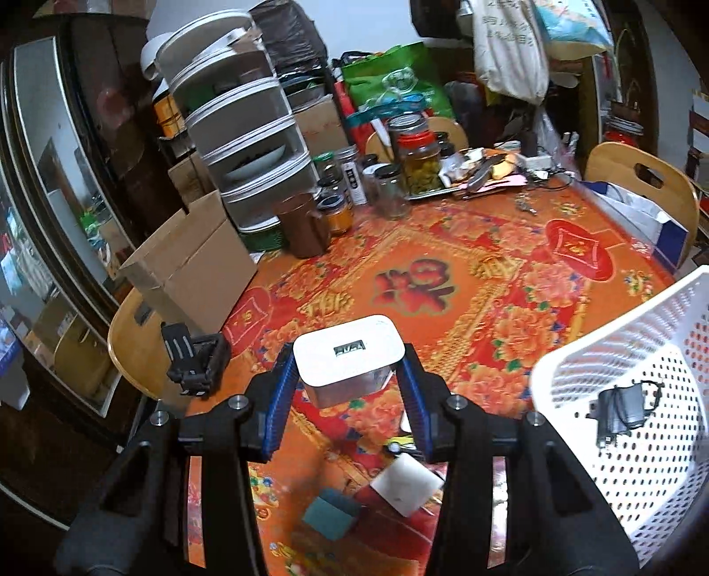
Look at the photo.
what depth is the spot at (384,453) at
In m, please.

about 0.263 m

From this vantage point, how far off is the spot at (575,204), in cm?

about 46.3 cm

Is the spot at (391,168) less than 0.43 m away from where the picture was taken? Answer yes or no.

no

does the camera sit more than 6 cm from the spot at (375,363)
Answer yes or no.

yes

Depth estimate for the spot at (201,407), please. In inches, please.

about 14.9 in

